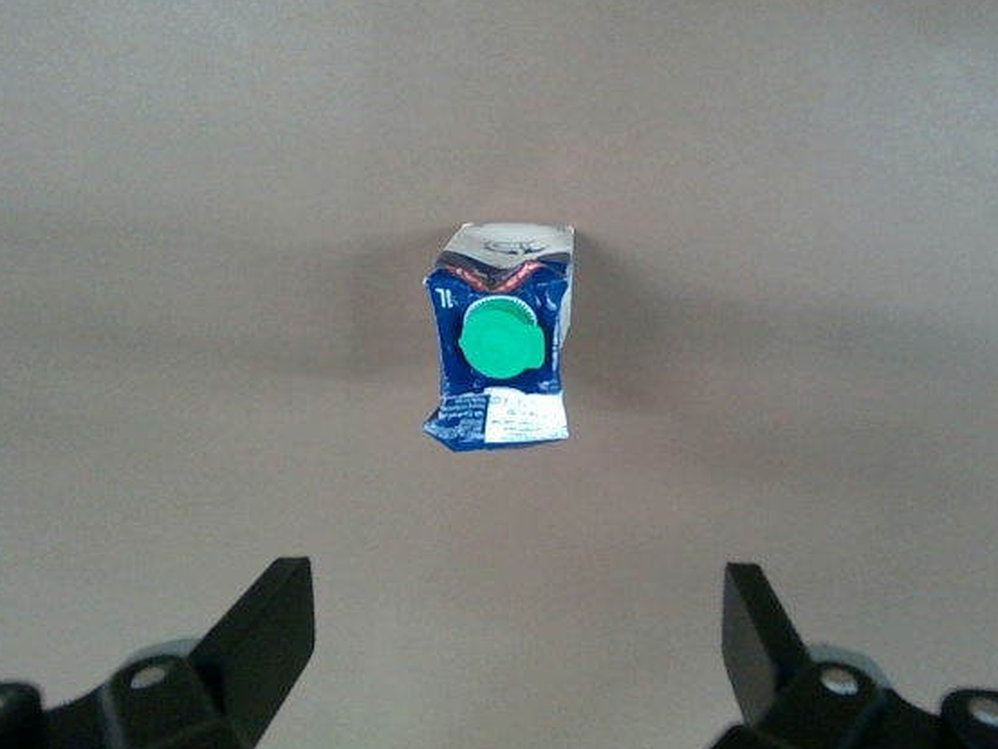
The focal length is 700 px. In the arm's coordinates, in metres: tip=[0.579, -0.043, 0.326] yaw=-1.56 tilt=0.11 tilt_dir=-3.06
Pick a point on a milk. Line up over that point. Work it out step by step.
Milk: pixel (499, 356)
Where the gripper would land: (541, 377)
Error right in the picture: about -0.018 m
Error up in the picture: about 0.012 m
Picture right, in the arm's axes = (cos(yaw), sin(yaw)) = (cos(-1.56), sin(-1.56)) = (0.011, -1.000)
Picture up, in the arm's axes = (-sin(yaw), cos(yaw)) = (1.000, 0.011)
Move = error right * picture right + error up * picture up = -0.018 * (0.011, -1.000) + 0.012 * (1.000, 0.011) = (0.012, 0.018) m
Target = tip + move = (0.579, -0.043) + (0.012, 0.018) = (0.591, -0.025) m
Length of the move = sqrt(0.012^2 + 0.018^2) = 0.022 m
Already lined up (within 0.02 m)? 0.022 >= 0.02, so no
